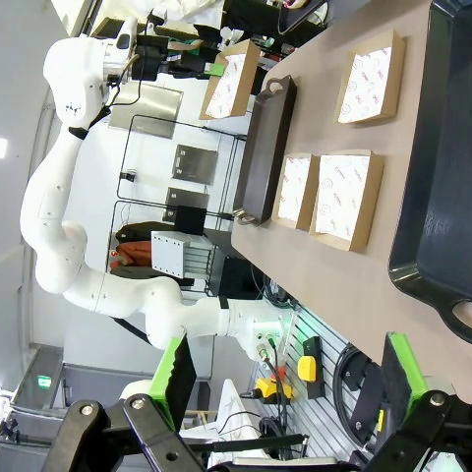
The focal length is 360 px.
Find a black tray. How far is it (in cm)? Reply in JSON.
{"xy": [249, 204], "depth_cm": 101.8}
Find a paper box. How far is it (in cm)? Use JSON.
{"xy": [229, 90], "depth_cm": 57.8}
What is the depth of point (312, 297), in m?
0.62
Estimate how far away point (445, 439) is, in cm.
9.1
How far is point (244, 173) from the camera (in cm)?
108.3
